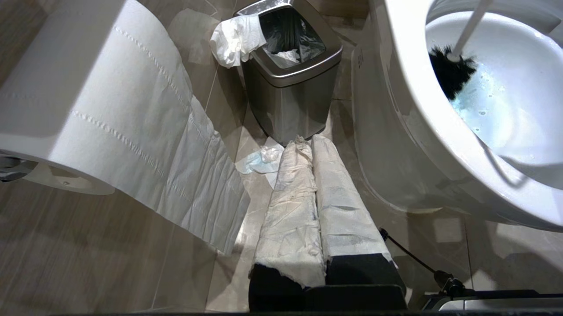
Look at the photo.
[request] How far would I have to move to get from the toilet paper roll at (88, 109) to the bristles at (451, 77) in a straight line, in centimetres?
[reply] ~65.6 centimetres
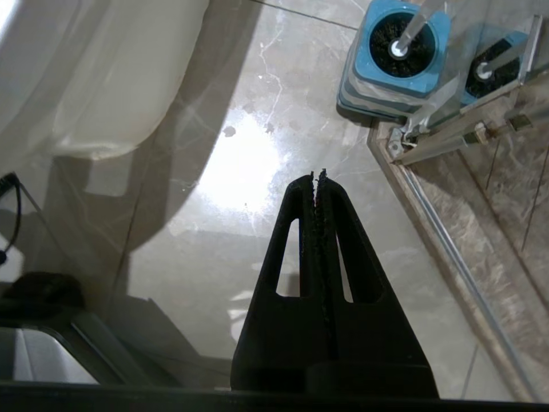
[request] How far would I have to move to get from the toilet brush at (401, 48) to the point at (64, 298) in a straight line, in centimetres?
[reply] ~55.6 centimetres
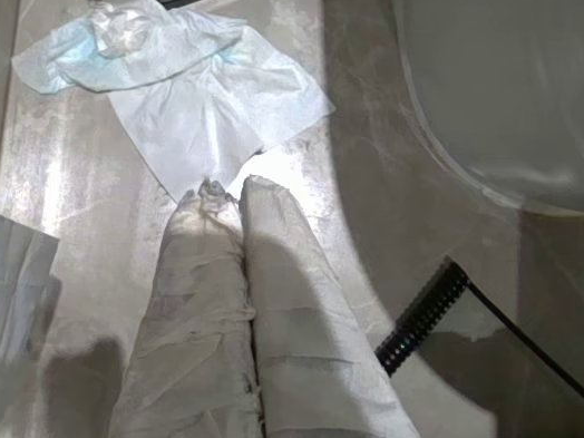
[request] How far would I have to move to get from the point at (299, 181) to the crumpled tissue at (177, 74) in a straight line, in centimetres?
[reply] ~14.4 centimetres
